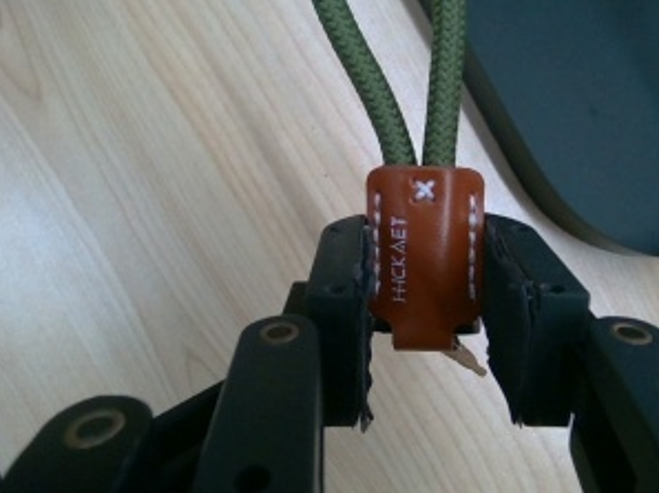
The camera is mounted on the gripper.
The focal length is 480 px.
width across the brown leather tag at (425, 200) (centimeters) = 2
the brown leather tag at (425, 200) size along longest axis (centimeters) = 3
